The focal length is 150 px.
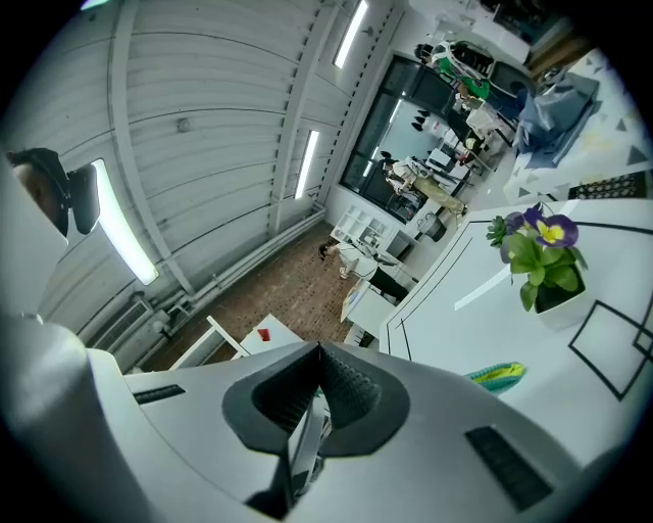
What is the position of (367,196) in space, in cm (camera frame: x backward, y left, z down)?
(-373.0, -118.4, -180.2)

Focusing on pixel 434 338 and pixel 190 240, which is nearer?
pixel 434 338

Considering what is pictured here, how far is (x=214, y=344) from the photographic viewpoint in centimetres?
164.9

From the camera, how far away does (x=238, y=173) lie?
5.543 ft

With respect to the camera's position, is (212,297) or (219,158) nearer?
(219,158)

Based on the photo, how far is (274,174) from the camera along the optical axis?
7.299 ft

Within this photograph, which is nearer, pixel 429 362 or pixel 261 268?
pixel 429 362

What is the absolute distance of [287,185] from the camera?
2690mm

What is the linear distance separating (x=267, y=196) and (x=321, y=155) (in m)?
1.60

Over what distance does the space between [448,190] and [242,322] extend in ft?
14.69

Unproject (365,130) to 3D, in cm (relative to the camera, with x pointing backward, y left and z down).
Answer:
(-284.7, -101.4, -316.9)

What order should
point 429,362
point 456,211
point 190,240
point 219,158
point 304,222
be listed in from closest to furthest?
point 429,362, point 219,158, point 190,240, point 456,211, point 304,222

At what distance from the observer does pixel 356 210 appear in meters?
3.55

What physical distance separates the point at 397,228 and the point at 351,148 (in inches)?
87.45

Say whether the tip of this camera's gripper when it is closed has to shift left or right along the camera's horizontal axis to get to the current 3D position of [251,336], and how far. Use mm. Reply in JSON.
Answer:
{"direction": "left", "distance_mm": 796}

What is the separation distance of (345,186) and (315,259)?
7.071 ft

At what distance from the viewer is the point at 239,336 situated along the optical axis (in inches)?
78.82

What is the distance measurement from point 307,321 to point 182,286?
2.05 m

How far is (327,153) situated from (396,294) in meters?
3.27

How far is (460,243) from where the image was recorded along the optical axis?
42.0 cm

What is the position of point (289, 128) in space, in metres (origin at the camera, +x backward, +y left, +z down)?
(-1.665, 0.451, -1.876)

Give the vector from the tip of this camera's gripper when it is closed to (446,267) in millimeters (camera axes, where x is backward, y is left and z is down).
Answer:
(-334, -428, -48)

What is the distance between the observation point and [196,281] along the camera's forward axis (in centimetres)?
208.6

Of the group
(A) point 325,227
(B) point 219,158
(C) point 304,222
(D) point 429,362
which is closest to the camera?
(D) point 429,362

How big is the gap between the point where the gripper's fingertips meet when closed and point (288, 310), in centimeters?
256.9

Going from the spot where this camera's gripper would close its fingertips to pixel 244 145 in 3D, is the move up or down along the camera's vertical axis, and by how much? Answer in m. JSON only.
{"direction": "up", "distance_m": 1.524}

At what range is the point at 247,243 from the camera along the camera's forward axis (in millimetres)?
2762
